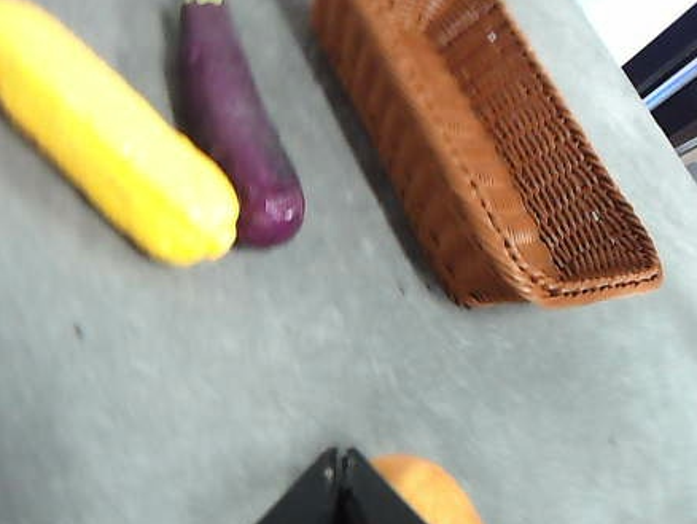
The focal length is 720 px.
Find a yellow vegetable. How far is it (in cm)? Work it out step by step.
Position in the image: (159, 190)
Edge pixels: (57, 163), (129, 86)
Size in the image = √((129 - 57)² + (163 - 86)²) = 105 px
Actual size ≈ 4.3 cm
Distance = focal length × actual size / size in the image = 720 × 4.3 / 105 = 29.5 cm
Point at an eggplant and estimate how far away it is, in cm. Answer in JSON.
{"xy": [226, 120], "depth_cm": 32.7}
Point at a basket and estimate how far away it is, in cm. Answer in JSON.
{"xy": [516, 211], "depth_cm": 51.7}
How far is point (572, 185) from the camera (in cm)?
51.1
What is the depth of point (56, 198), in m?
0.289
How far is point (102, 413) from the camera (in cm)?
25.4
